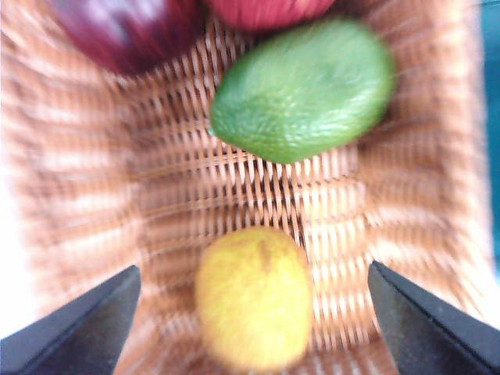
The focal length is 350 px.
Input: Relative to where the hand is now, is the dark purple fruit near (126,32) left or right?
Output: Looks like left.
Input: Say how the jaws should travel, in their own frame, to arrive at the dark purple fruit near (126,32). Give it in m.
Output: You'd move 0.055 m to the left, 0.080 m up and 0.057 m forward.
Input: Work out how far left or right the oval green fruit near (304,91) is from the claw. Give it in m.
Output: Just about 0.019 m to the right.
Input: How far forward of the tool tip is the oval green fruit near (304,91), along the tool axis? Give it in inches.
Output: Still 1.7 in.
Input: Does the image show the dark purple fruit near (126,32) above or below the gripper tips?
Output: In the image, the dark purple fruit near (126,32) is above the gripper tips.
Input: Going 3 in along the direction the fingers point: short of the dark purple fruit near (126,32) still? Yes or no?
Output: No
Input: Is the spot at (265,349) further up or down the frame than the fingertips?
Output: In the frame, the spot at (265,349) appears further down.
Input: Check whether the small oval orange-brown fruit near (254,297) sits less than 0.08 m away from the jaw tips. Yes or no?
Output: Yes
